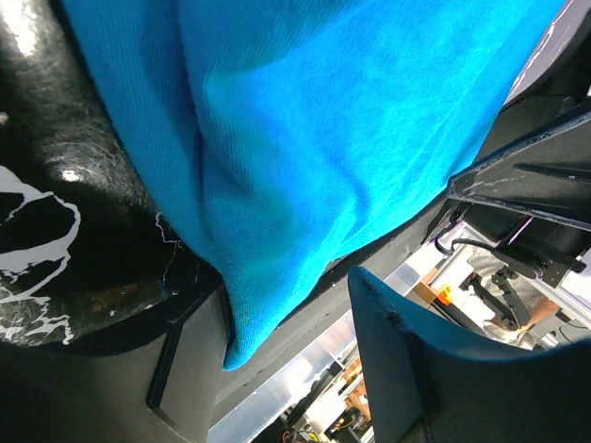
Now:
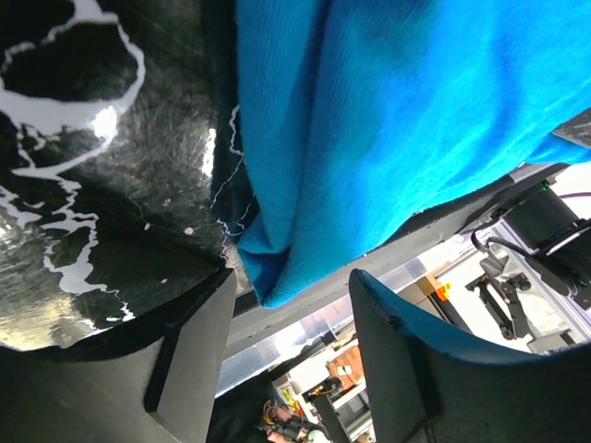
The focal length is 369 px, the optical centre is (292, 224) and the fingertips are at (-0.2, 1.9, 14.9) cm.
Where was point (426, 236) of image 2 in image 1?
[391, 253]
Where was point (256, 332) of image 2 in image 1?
[250, 379]
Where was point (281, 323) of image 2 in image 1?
[274, 364]
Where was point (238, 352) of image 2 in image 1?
[238, 403]
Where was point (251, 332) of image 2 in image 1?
[244, 380]
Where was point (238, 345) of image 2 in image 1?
[235, 395]
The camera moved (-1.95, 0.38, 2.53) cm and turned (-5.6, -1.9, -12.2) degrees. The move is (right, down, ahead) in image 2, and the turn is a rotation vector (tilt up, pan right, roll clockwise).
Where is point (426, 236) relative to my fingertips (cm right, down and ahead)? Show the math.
In image 1: (391, 253)
Lens distortion: small
Without the rotation = (391, 253) rotated by (5.6, 1.9, 12.2) degrees = (399, 239)
Shift in x = 399 - 426 = -27 px
Pixels from centre = 399 - 292 = 107 px
Depth = (focal length · move right - pixels from centre · move ahead) / shift = (369 · (-1.95) - 107 · 2.53) / (-27) = (-719.55 - 270.71) / (-27) = -990.26 / (-27) = 36.7 cm
Right of the camera = (x - centre x) · depth / focal length = (426 - 292) · 36.7 / 369 = 13.3 cm
Down from the camera = (y - centre y) · depth / focal length = (236 - 224) · 36.7 / 369 = 1.2 cm
From the fingertips = (right, down, depth) - fingertips = (13.3, 1.2, 36.7) - (-0.2, 1.9, 14.9) = (13.5, -0.7, 21.8) cm
Between the fingers? no
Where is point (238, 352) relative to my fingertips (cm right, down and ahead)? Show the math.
In image 1: (238, 403)
Lens distortion: small
Without the rotation = (238, 403) rotated by (5.6, 1.9, 12.2) degrees = (221, 346)
Shift in x = 221 - 238 = -17 px
Pixels from centre = 221 - 292 = -71 px
Depth = (focal length · move right - pixels from centre · move ahead) / shift = (369 · (-1.95) - (-71) · 2.53) / (-17) = (-719.55 - (-179.63)) / (-17) = -539.92 / (-17) = 31.8 cm
Right of the camera = (x - centre x) · depth / focal length = (238 - 292) · 31.8 / 369 = -4.7 cm
Down from the camera = (y - centre y) · depth / focal length = (352 - 224) · 31.8 / 369 = 11.0 cm
From the fingertips = (right, down, depth) - fingertips = (-4.7, 11.0, 31.8) - (-0.2, 1.9, 14.9) = (-4.5, 9.1, 16.9) cm
Between the fingers? no
